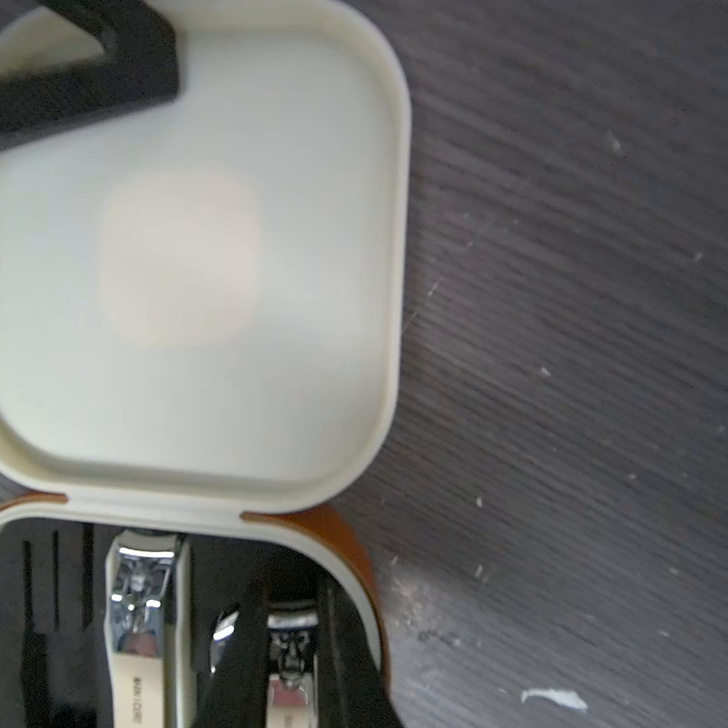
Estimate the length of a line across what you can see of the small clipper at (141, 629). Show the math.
Actual span ≈ 1.6 cm
Opposite edges: (105, 629), (167, 630)
Apparent span = sqrt((167 - 105)^2 + (630 - 629)^2) = 62 px
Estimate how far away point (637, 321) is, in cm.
9.2
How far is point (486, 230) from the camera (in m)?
0.094
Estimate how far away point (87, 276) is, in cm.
9.3
